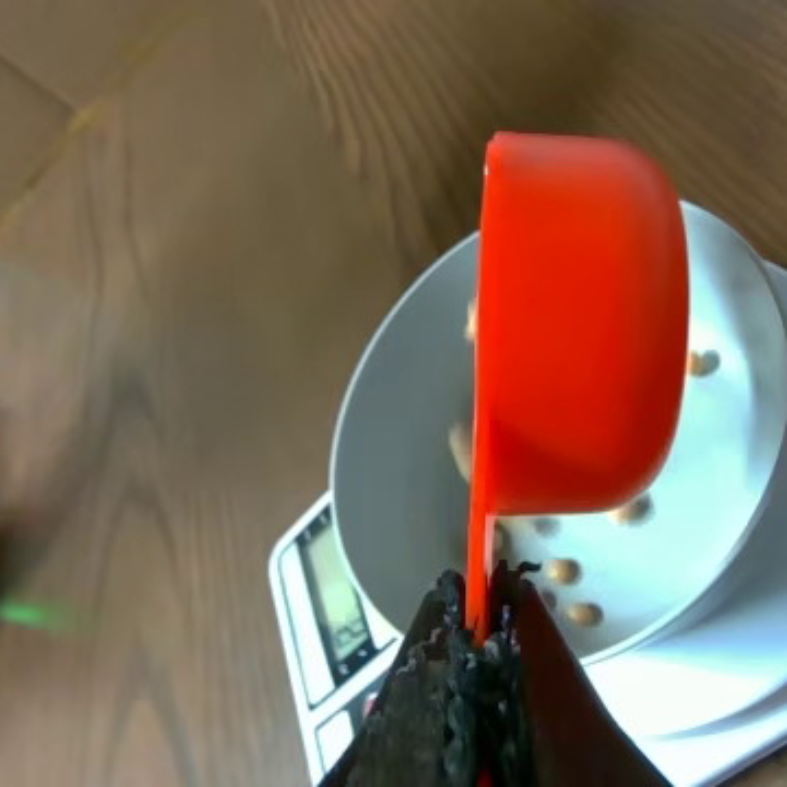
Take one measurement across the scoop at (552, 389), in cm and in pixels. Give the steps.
True size ~ 2.9 cm
Opposite edges: (476, 386), (681, 395)
Size in pixels = sqrt((681 - 476)**2 + (395 - 386)**2) = 205 px
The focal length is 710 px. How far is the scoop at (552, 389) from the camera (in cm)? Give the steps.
Distance = focal length * true size / size in pixels = 710 * 2.9 / 205 = 10.0 cm
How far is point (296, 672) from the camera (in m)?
0.266
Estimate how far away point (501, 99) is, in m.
0.371
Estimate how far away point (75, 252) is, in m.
0.649
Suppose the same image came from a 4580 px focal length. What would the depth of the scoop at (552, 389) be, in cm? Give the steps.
Distance = focal length * true size / size in pixels = 4580 * 2.9 / 205 = 64.8 cm
